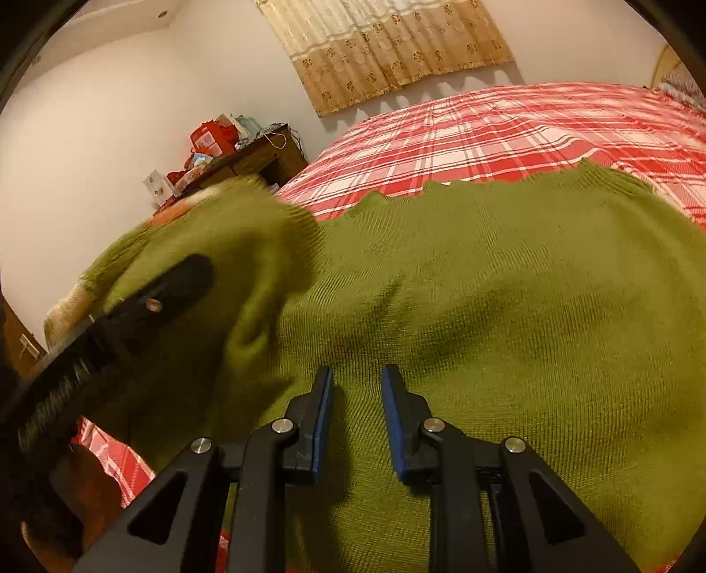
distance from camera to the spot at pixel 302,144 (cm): 203.5
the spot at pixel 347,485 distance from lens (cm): 9.2
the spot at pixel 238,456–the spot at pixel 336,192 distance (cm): 34.8
